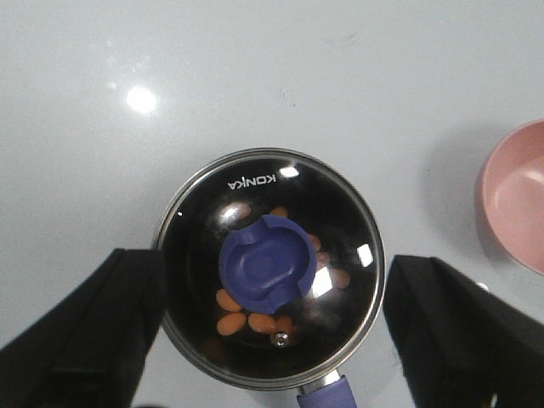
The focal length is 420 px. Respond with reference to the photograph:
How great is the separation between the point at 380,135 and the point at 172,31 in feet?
0.771

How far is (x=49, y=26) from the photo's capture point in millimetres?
430

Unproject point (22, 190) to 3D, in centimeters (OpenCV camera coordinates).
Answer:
(-23.9, 0.5, 40.1)

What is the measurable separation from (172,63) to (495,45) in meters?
0.327

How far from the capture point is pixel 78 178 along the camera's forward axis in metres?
0.403

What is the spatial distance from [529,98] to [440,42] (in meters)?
0.103

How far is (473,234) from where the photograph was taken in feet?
1.282

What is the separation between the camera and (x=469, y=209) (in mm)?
395

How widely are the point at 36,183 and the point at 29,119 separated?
0.214 feet

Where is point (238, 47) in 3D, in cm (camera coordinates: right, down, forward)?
(-3.5, -14.1, 42.6)

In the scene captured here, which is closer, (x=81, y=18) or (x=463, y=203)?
(x=463, y=203)

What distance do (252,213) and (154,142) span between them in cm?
15.7

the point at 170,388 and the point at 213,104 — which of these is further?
the point at 213,104

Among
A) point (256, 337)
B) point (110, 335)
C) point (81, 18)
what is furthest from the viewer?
point (81, 18)

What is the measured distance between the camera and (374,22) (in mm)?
431

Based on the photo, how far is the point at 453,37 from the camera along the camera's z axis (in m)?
0.427

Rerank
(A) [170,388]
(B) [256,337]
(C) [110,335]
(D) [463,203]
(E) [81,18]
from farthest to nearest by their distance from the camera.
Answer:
(E) [81,18] > (D) [463,203] > (A) [170,388] > (B) [256,337] > (C) [110,335]

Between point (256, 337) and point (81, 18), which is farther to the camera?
point (81, 18)

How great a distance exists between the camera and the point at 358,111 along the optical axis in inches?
16.33

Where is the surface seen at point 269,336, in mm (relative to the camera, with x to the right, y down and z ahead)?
(-2, 106, 294)

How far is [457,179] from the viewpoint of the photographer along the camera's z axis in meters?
0.400

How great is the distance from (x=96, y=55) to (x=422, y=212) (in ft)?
1.173

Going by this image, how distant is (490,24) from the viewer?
43.0 centimetres
